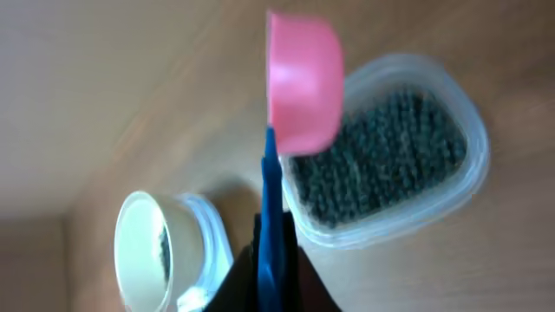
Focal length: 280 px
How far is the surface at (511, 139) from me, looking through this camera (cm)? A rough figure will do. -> Estimated at 22 cm.
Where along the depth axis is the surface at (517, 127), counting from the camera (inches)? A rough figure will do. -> Estimated at 9 in.
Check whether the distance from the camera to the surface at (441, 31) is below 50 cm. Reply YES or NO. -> YES
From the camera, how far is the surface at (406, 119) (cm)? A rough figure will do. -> Estimated at 24 cm.
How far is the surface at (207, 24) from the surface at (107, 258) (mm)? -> 620 mm
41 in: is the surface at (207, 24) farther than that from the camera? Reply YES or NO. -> NO
